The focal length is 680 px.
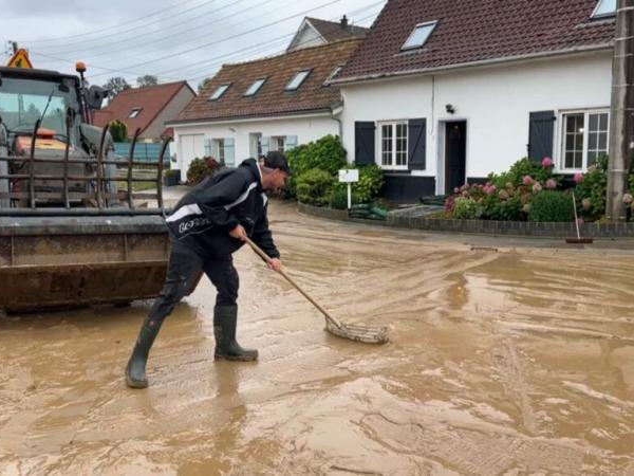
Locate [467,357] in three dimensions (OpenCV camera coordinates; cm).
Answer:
(120, 95, 538)

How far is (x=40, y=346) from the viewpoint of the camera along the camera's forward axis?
18.9ft

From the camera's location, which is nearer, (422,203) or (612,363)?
(612,363)

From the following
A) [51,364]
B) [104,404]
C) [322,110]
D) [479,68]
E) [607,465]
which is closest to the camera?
[607,465]

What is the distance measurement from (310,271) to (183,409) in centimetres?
503

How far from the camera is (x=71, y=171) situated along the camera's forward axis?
24.8ft

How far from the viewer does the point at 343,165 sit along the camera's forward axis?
61.9ft

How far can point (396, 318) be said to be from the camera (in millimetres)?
6624

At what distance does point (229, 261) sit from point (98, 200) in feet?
6.67

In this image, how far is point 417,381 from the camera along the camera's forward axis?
4.83 meters

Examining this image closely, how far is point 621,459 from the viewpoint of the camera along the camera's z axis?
142 inches

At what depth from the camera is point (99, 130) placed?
27.4ft

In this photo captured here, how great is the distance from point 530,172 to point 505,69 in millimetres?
2632

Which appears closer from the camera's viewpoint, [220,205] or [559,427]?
[559,427]

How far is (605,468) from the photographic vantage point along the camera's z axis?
11.5 ft

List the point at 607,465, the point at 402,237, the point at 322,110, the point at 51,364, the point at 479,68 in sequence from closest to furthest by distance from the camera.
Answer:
1. the point at 607,465
2. the point at 51,364
3. the point at 402,237
4. the point at 479,68
5. the point at 322,110

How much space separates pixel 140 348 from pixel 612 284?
5753 millimetres

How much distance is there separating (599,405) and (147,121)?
42977mm

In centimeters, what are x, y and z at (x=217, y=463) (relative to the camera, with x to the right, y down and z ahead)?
(-54, 122, 365)

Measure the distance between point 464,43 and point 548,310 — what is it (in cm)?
1066

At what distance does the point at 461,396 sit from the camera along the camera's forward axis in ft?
14.9

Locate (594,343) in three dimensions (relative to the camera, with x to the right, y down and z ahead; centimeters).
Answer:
(235, 89, 568)

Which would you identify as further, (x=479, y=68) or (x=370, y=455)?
(x=479, y=68)
